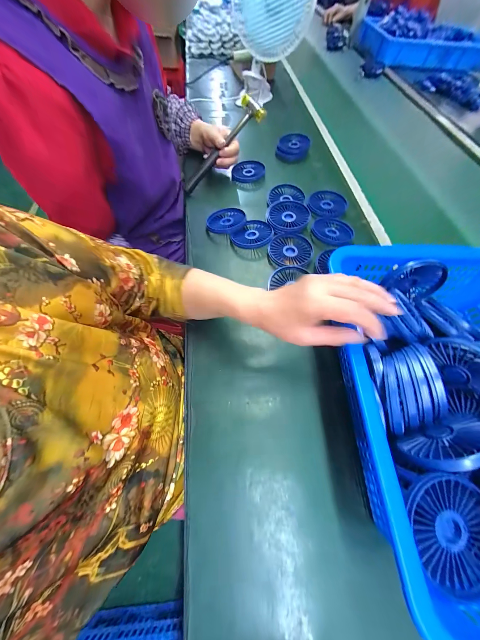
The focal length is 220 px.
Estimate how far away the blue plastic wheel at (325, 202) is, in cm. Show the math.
Edges: (307, 204), (347, 204)
Real size ≈ 9.3 cm
Size in pixels = 347 - 307 = 40 px
Distance from the camera = focal length × real size / size in pixels = 220 × 9.3 / 40 = 51.2 cm
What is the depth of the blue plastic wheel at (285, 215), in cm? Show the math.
Edges: (265, 217), (310, 217)
Real size ≈ 9.7 cm
Size in pixels = 310 - 265 = 45 px
Distance from the camera = focal length × real size / size in pixels = 220 × 9.7 / 45 = 47.4 cm
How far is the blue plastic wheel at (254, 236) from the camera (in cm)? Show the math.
Edges: (230, 235), (273, 235)
Real size ≈ 9.1 cm
Size in pixels = 273 - 230 = 43 px
Distance from the camera = focal length × real size / size in pixels = 220 × 9.1 / 43 = 46.6 cm
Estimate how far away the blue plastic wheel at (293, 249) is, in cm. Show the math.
Edges: (267, 251), (313, 251)
Real size ≈ 9.5 cm
Size in pixels = 313 - 267 = 46 px
Distance from the camera = focal length × real size / size in pixels = 220 × 9.5 / 46 = 45.4 cm
